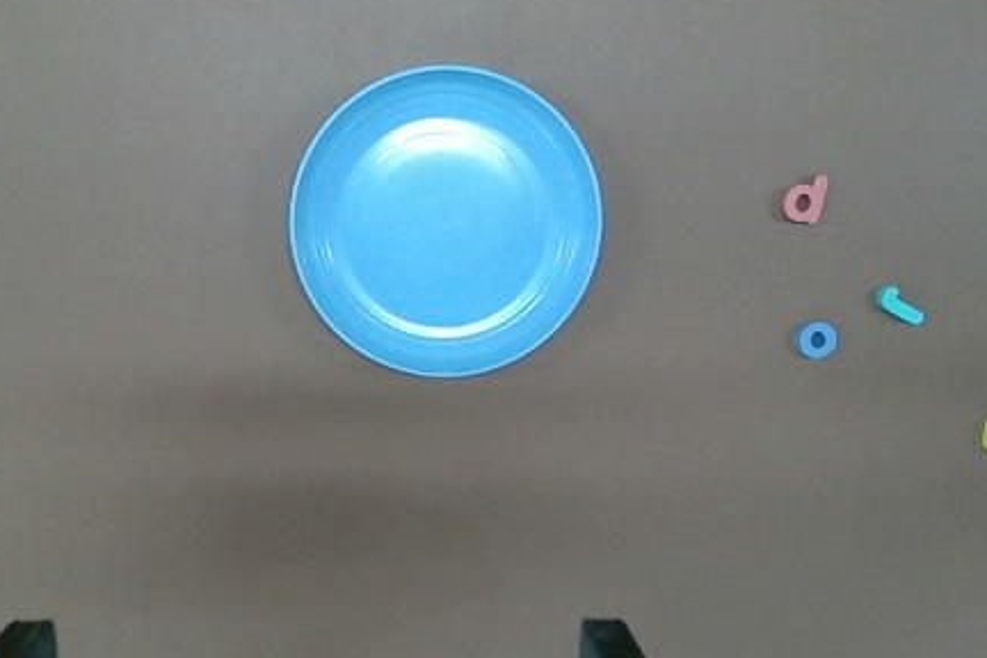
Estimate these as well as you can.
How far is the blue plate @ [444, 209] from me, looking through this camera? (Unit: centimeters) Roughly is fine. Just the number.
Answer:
58
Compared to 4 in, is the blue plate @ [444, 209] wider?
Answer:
Yep.
